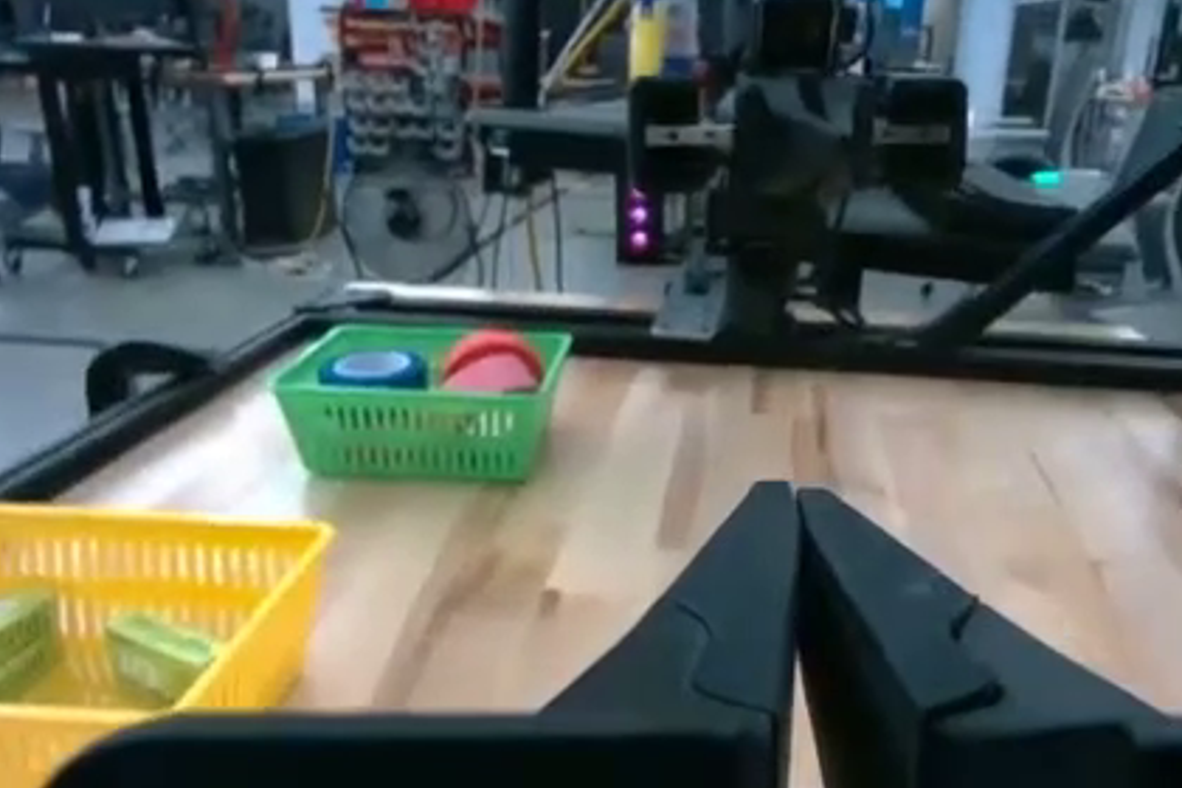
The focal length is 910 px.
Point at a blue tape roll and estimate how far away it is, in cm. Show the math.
Position in the image: (378, 370)
Edges: (322, 368), (426, 368)
Span in the image = 426 - 322 = 104 px
True span ≈ 5.7 cm
Distance from the camera = focal length · true span / span in the image = 910 · 5.7 / 104 = 49.9 cm
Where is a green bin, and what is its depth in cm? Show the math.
Position in the image: (426, 437)
Edges: (276, 398), (549, 406)
Span in the image = √((549 - 276)² + (406 - 398)²) = 273 px
True span ≈ 14.4 cm
Distance from the camera = focal length · true span / span in the image = 910 · 14.4 / 273 = 48.0 cm
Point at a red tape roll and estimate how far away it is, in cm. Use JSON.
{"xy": [493, 358], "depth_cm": 56.3}
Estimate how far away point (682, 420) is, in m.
0.59
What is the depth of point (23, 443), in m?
2.60
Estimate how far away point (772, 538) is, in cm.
8.9
